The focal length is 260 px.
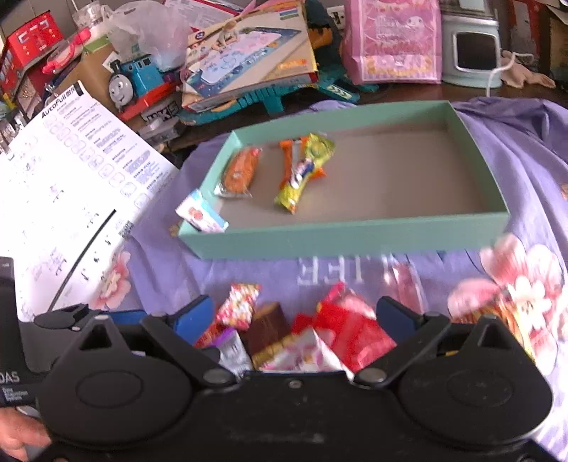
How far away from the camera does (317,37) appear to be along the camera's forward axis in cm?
49.8

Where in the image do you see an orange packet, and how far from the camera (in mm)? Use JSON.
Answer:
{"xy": [239, 172], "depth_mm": 393}

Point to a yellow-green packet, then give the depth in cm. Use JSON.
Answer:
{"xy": [304, 171], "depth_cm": 33.3}

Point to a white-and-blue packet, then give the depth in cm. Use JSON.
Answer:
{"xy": [202, 215], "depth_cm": 33.3}

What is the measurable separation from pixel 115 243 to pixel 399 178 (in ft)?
1.87

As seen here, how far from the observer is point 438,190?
0.987 feet

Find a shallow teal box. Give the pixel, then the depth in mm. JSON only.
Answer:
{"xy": [355, 234], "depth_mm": 254}

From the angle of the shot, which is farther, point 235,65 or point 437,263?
point 235,65

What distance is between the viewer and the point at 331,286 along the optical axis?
0.902 ft

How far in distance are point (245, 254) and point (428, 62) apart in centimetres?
53.5

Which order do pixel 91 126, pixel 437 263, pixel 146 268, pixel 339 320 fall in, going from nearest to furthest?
pixel 339 320 < pixel 437 263 < pixel 146 268 < pixel 91 126

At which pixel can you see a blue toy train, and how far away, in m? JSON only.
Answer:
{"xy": [136, 80], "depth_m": 0.519}

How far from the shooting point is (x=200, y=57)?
49.8 centimetres

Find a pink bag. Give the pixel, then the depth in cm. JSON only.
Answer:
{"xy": [394, 39], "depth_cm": 37.8}

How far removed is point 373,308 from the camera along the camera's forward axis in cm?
24.3

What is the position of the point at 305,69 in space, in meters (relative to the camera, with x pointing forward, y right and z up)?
(0.448, 0.021, 0.326)

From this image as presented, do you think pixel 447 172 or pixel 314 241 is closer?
pixel 314 241

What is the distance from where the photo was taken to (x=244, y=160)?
0.41 m

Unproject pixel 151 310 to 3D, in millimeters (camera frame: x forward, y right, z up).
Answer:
(313, -197, -104)

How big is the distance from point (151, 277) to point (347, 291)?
0.29 meters

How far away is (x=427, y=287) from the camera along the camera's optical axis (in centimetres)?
23.7

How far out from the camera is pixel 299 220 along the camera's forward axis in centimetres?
34.0

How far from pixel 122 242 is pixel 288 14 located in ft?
2.08
